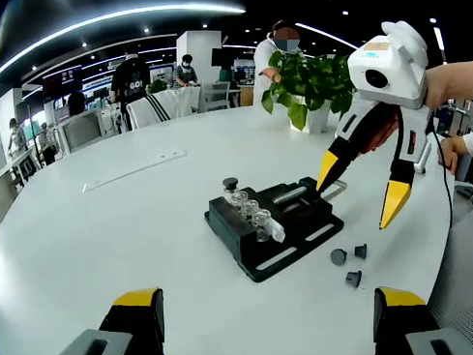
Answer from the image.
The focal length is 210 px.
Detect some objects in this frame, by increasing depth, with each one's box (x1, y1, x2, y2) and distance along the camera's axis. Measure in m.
1. gray rubber stopper: [345, 270, 362, 288], 0.186 m
2. small glass vial: [251, 209, 271, 242], 0.208 m
3. gray rubber stopper: [331, 249, 347, 266], 0.215 m
4. gray rubber stopper: [354, 244, 367, 259], 0.218 m
5. small glass vial: [240, 199, 259, 220], 0.225 m
6. small glass vial: [228, 191, 249, 210], 0.238 m
7. small glass vial: [222, 177, 238, 205], 0.246 m
8. gray rubber stopper: [222, 177, 238, 192], 0.246 m
9. green potted plant: [262, 51, 355, 131], 0.555 m
10. green potted plant: [146, 78, 167, 95], 2.355 m
11. gray mesh chair: [200, 82, 230, 112], 2.651 m
12. computer monitor: [211, 48, 234, 69], 2.939 m

